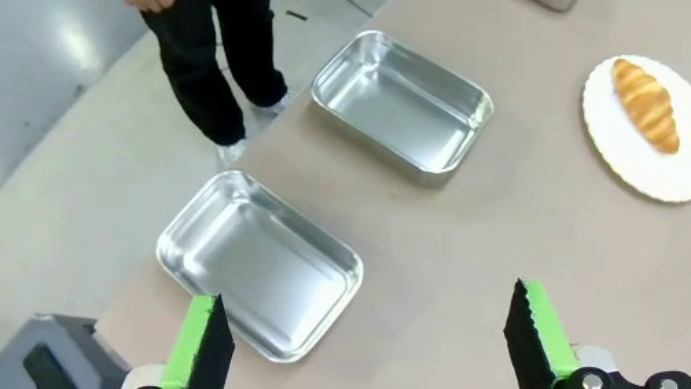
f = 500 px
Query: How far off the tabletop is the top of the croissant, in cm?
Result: 4.4
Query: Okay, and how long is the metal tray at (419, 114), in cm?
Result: 18.6
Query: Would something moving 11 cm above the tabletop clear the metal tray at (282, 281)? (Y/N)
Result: Y
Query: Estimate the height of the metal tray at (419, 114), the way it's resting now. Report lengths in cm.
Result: 5.4
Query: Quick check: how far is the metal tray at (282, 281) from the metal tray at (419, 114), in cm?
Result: 25.4
